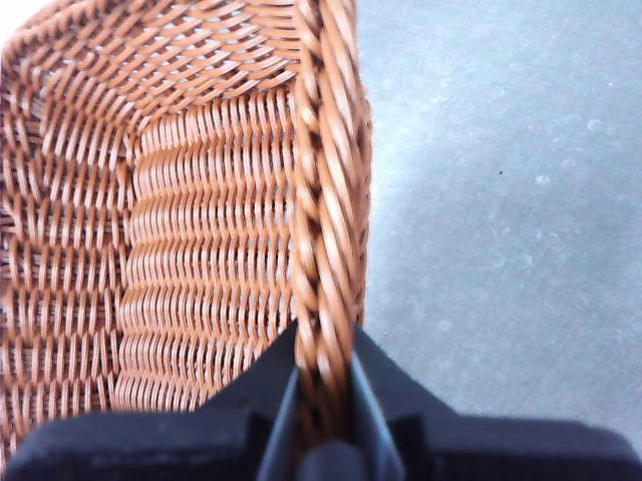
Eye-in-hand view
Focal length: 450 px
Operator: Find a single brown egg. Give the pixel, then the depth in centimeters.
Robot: I can't spot any single brown egg.
Operator: Estimate depth: the point at <167, 312>.
Robot: About 22.0 cm from the camera.
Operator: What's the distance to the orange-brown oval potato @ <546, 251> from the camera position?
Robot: I can't spot any orange-brown oval potato.
Operator: Report the point-to-point distance between the point at <31, 50> and the basket @ <181, 221>.
Robot: The distance is about 9.5 cm.
Operator: Nearer to camera: the point at <455, 210>, or the point at <311, 156>?
Robot: Going with the point at <311, 156>.
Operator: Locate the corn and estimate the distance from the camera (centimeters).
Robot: I can't spot any corn.
